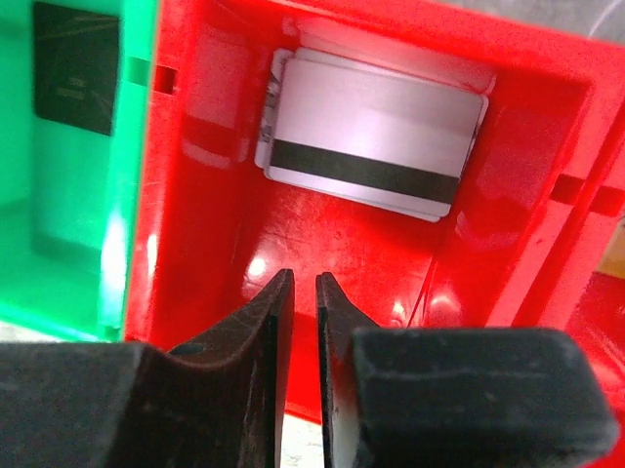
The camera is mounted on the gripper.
The depth at the red bin at 205,244 is 159 millimetres.
Measured across, the silvery credit card at 371,146 comes to 59 millimetres.
A ruler laid along the silvery credit card at 371,146 would read about 91 millimetres.
Seen from the camera, the silvery credit card at 371,146 lies at a depth of 174 millimetres.
The z-distance from the camera to the black card at 76,68 is 185 millimetres.
